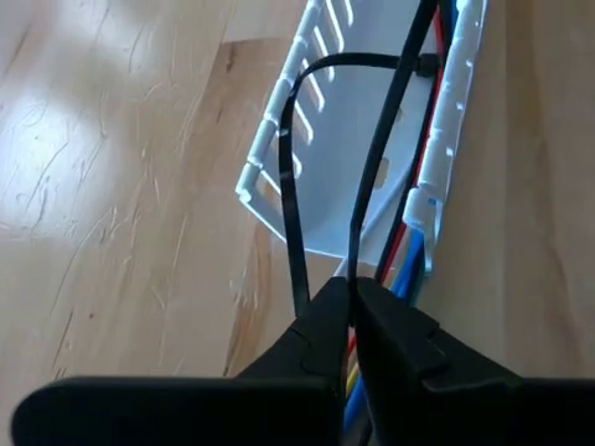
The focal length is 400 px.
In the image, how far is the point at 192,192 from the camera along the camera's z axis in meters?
0.174

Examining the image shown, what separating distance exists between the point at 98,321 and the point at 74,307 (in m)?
0.015

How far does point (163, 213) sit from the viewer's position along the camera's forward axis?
0.572 feet

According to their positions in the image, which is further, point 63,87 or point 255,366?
point 63,87

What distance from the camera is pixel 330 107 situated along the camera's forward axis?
0.161m

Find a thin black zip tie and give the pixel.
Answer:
(288,212)

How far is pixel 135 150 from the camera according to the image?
19.5 cm

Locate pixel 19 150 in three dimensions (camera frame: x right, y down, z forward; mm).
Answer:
(-153, -40, 223)

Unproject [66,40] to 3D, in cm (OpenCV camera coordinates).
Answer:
(-14.3, -11.4, 25.2)

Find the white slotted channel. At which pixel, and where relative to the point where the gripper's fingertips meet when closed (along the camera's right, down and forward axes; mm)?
(339, 161), offset (2, -43, 44)

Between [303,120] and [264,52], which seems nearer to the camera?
[303,120]

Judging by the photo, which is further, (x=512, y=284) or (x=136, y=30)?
(x=136, y=30)

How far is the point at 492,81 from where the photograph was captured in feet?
0.493

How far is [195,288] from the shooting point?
0.155 m

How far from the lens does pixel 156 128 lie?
196mm

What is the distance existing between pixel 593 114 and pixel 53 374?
0.222 metres

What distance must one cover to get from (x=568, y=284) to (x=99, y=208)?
0.615 feet

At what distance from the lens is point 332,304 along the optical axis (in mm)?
86

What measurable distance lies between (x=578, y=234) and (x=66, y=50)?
0.929 feet
